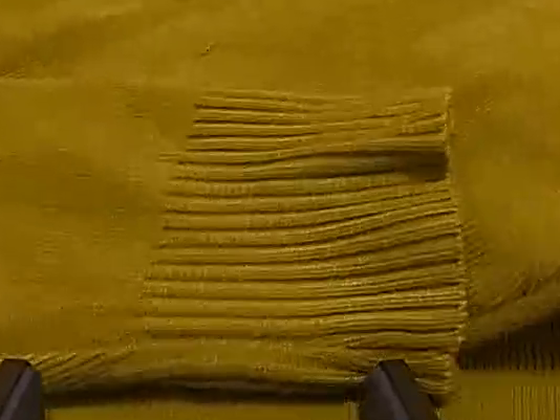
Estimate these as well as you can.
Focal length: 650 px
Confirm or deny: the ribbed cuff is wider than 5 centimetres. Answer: Yes.
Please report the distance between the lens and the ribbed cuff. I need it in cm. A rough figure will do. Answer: Roughly 13 centimetres from the viewpoint.
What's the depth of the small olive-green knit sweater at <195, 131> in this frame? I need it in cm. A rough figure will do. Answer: Depth: 16 centimetres.
